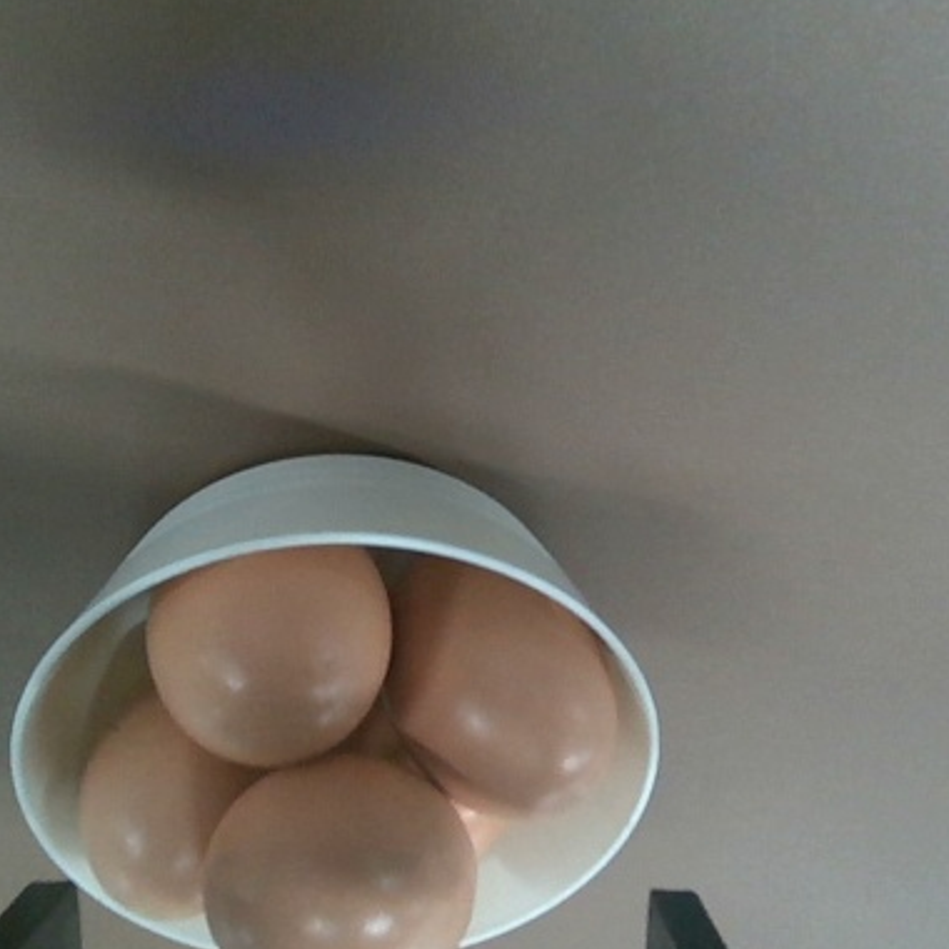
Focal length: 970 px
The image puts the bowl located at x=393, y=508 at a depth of 0.159 m.
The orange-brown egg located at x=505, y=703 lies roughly 0.042 m from the fingertips.
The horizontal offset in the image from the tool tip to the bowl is 0.004 m right.
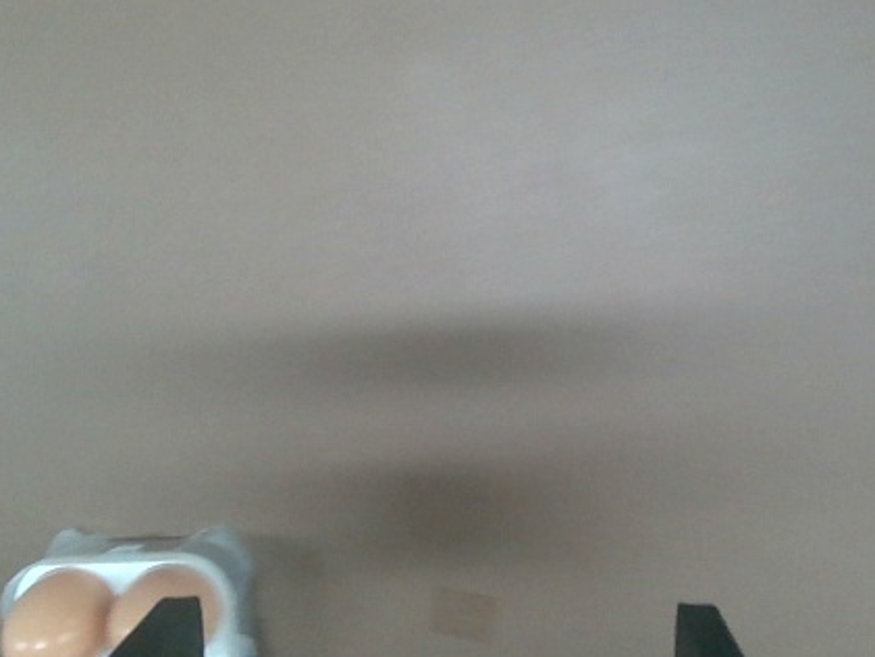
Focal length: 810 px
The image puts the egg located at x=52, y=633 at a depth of 0.318 m.
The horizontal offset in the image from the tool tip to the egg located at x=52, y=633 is 0.166 m left.
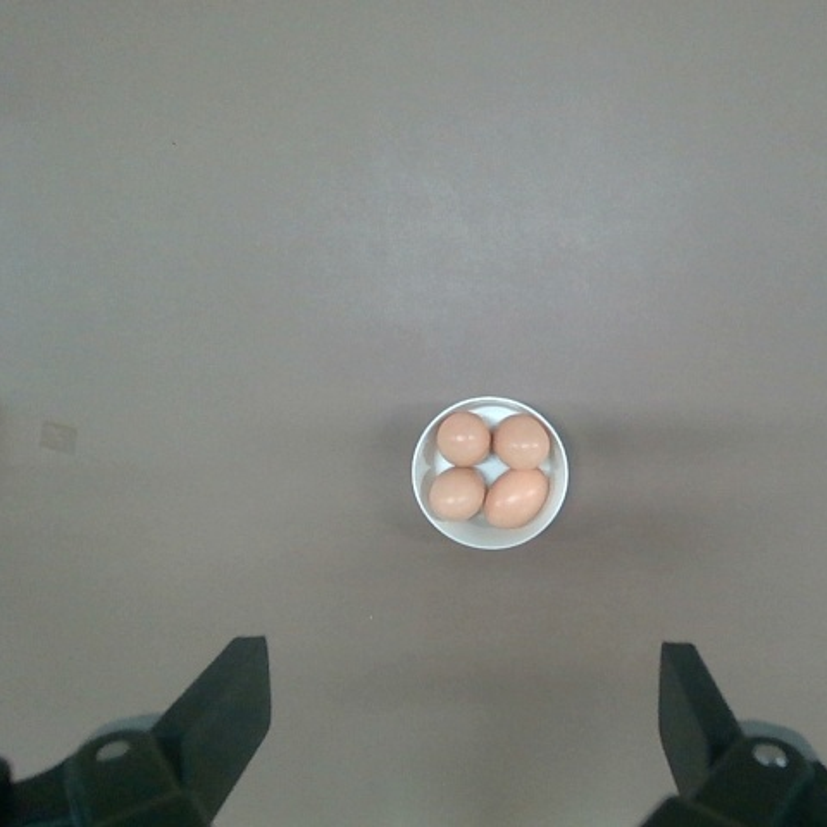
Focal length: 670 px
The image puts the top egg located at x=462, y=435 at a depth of 0.497 m.
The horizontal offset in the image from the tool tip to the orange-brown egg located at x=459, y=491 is 0.027 m left.
